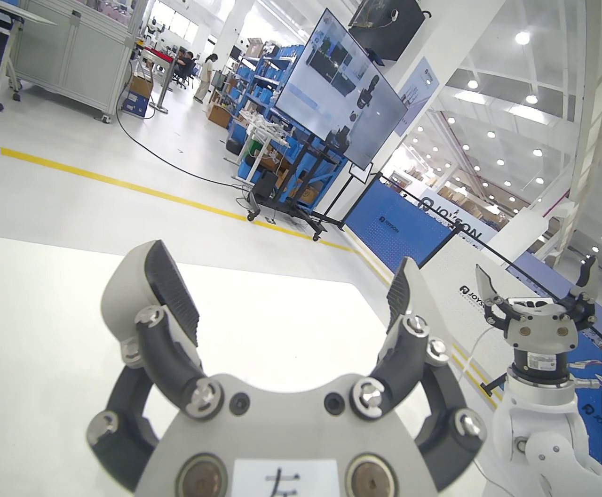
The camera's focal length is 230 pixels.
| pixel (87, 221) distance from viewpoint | 4 feet |
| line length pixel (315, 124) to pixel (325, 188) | 4 feet |
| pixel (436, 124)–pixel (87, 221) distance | 22 feet |
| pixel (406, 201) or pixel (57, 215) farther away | Pixel (406, 201) |
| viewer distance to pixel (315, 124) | 7 feet |
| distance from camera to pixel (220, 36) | 18 feet |
